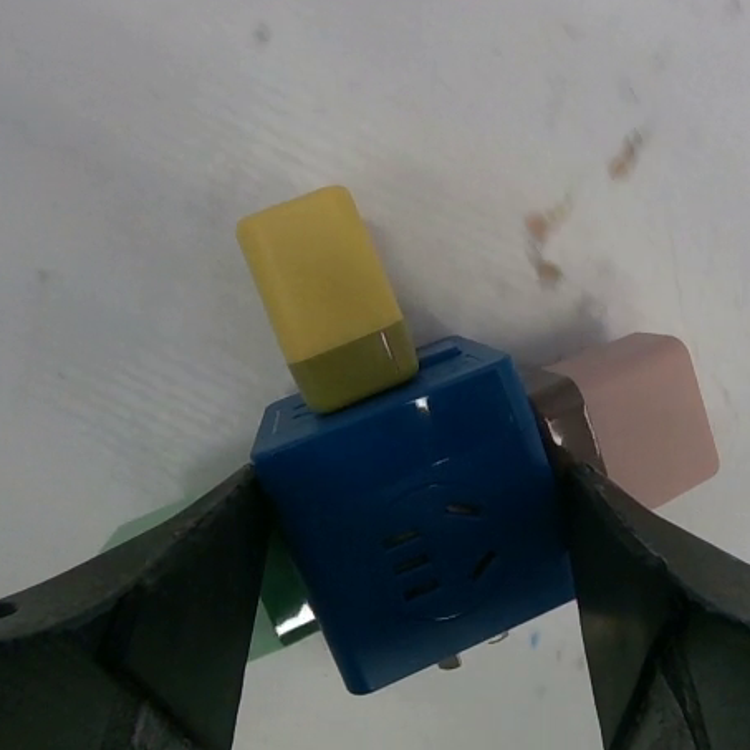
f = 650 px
Which is the smaller object in reality, the blue socket cube at (413, 495) or the yellow plug at (325, 292)?
The yellow plug

To land on the yellow plug at (325, 292), should the blue socket cube at (413, 495) move up or down on screen?
Up

